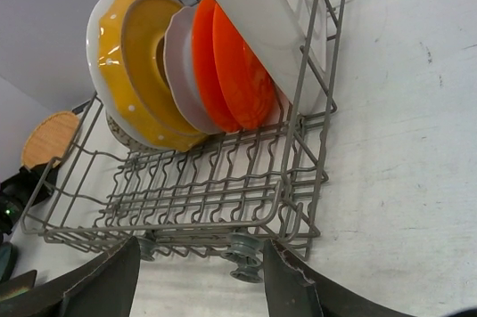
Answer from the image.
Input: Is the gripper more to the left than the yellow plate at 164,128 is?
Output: no
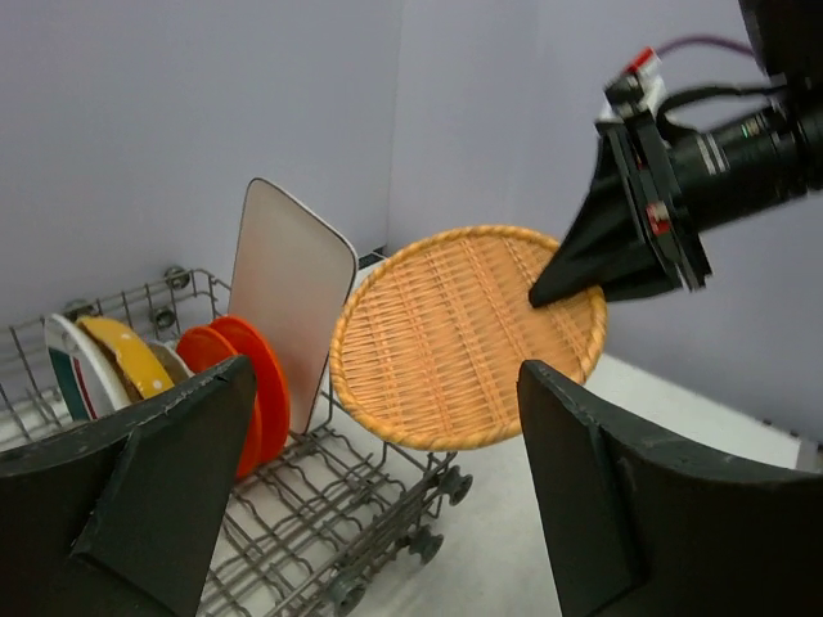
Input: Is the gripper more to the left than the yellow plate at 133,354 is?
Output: no
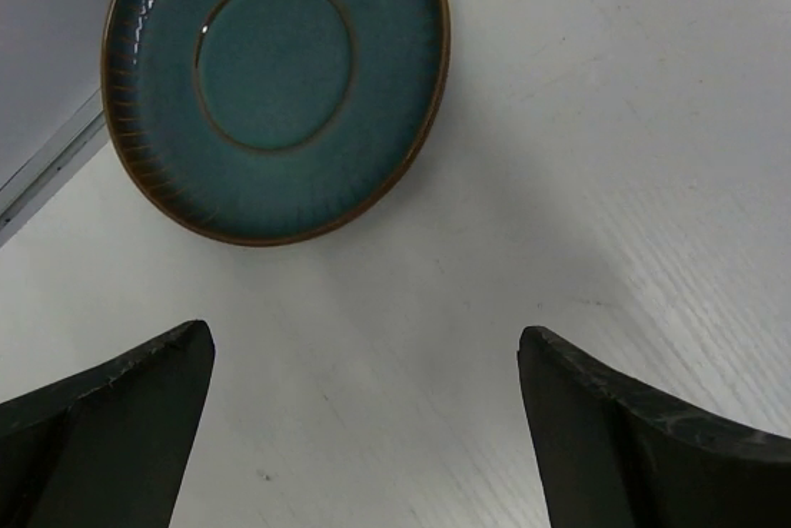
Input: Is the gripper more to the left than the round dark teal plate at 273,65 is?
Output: no
